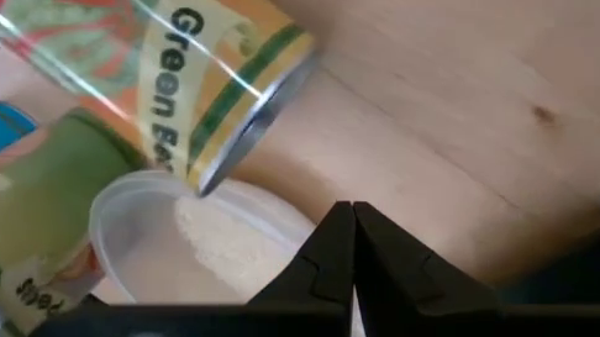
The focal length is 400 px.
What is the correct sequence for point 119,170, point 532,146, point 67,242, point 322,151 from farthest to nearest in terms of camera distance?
point 119,170
point 67,242
point 322,151
point 532,146

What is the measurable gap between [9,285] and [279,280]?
17.3cm

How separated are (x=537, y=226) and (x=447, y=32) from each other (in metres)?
0.087

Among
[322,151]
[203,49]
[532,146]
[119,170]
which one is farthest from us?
[119,170]

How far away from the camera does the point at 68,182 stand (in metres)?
0.206

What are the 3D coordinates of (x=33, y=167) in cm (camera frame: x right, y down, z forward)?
(-13.1, -0.1, 20.1)

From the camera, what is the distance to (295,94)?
0.167 m

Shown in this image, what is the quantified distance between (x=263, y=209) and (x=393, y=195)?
0.197 feet

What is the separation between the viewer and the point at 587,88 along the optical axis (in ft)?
0.389

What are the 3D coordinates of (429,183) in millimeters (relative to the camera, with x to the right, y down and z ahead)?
(54, 6, 165)

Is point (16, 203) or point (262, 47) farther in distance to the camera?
point (16, 203)

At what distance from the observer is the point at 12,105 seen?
0.265 metres

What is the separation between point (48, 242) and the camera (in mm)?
198

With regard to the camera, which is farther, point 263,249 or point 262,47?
point 263,249

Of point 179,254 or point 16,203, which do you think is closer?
point 16,203

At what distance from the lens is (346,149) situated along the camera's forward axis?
0.567 feet

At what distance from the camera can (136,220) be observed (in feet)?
0.746

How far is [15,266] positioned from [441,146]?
19.0 cm

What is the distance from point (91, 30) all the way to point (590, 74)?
144 millimetres

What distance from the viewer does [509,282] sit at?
17.7cm

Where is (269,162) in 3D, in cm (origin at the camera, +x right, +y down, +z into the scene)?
(-1.4, -0.3, 19.6)

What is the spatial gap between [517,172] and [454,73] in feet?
0.149

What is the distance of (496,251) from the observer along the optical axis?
170 millimetres
